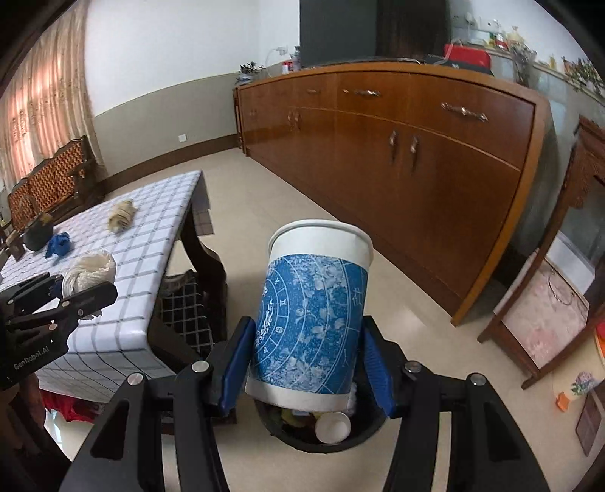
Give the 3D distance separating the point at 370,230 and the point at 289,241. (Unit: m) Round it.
0.92 m
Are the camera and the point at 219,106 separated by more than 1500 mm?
yes
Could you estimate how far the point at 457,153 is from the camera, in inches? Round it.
19 in
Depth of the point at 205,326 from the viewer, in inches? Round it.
23 in
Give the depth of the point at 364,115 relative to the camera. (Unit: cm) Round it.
72 cm
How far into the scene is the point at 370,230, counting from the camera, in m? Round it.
0.98 m
